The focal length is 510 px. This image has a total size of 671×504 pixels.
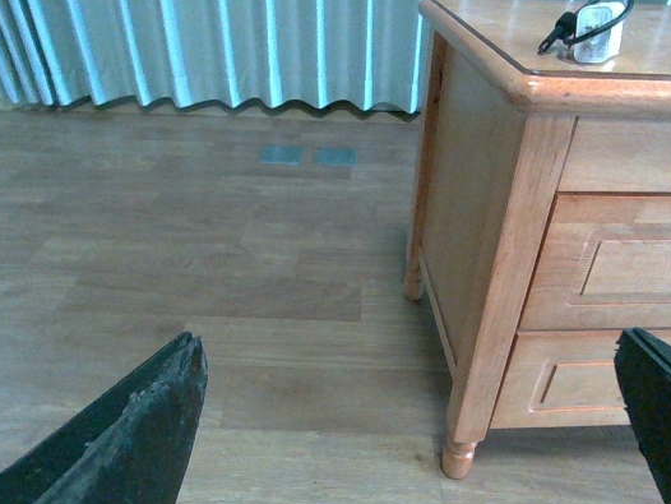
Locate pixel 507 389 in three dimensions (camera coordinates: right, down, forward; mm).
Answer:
(185, 148, 539)

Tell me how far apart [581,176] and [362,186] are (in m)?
1.019

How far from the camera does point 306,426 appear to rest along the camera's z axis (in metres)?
0.726

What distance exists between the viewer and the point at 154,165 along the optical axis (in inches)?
59.68

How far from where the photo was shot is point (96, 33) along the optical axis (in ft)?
5.868

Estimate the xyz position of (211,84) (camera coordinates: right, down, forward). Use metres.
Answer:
(-0.462, -0.622, 1.909)

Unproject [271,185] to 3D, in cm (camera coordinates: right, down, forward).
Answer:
(-17.5, -18.1, 140.0)

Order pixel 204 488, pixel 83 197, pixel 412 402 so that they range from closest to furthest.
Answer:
pixel 204 488 < pixel 412 402 < pixel 83 197

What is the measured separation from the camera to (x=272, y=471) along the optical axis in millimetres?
667

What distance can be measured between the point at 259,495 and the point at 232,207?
31.13 inches

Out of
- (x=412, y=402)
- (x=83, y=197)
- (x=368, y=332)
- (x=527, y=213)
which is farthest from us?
(x=83, y=197)

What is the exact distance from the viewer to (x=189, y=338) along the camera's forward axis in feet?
0.311

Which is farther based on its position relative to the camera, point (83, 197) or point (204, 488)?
point (83, 197)

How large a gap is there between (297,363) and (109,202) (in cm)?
77.1

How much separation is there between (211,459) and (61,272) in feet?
1.931

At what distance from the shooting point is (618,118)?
0.364 m

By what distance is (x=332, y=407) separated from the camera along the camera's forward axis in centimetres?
75.4

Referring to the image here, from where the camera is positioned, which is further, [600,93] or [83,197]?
[83,197]

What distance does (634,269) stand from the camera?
1.482 feet

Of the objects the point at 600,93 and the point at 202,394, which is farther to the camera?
the point at 600,93

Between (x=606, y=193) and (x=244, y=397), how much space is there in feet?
1.903

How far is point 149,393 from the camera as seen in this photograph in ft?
0.258

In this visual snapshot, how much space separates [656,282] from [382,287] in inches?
23.03
